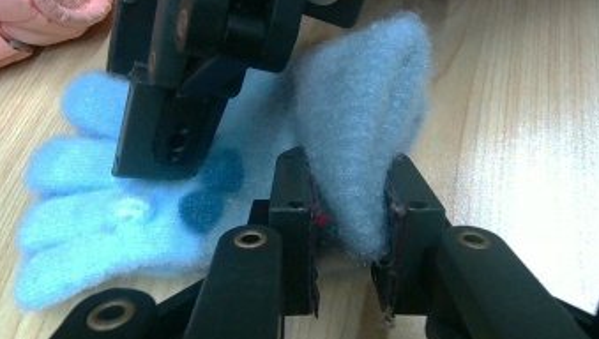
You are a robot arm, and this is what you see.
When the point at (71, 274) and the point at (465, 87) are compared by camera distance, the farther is the point at (465, 87).
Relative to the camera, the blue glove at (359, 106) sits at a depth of 0.09 metres.
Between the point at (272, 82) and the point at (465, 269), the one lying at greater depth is the point at (272, 82).
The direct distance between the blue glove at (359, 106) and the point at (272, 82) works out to 0.04 metres.
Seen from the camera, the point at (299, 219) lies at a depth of 0.07 metres.
